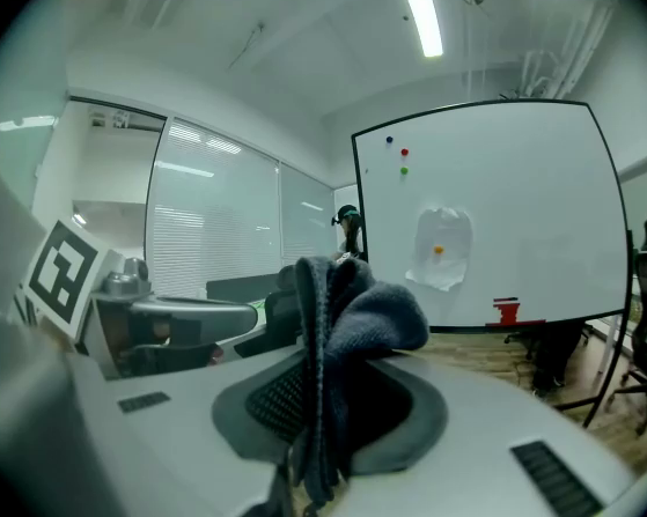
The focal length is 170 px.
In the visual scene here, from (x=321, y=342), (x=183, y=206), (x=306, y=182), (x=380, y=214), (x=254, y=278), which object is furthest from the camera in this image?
(x=306, y=182)

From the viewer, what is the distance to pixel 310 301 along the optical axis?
8.8cm

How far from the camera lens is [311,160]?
2.482m

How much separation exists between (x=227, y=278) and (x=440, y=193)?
1.634m

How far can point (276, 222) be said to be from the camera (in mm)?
1945

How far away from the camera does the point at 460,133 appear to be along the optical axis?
1.574 ft

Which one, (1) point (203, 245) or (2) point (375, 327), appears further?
(1) point (203, 245)

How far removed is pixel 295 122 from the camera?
2.183m

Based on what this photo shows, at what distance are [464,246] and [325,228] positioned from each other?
2.311 meters

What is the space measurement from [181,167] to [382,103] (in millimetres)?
2942

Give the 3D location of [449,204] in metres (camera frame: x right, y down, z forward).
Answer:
(0.453, -0.199, 0.530)

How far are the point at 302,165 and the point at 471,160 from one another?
2244 millimetres

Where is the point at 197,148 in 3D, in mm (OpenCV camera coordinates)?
(-1109, -958, 1208)

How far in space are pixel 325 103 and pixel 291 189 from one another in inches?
68.82

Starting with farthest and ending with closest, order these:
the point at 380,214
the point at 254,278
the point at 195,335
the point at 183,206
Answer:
the point at 254,278, the point at 183,206, the point at 380,214, the point at 195,335

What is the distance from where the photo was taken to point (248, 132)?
160.4 centimetres

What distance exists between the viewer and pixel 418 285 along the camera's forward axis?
1.974 feet

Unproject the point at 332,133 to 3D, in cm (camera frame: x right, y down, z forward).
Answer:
(14.6, -226.3, 277.6)

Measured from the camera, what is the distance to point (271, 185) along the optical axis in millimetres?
1896

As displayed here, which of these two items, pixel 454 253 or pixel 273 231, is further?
pixel 273 231

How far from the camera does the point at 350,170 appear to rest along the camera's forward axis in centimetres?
272.7

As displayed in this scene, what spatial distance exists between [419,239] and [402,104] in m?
2.870

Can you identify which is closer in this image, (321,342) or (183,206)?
(321,342)
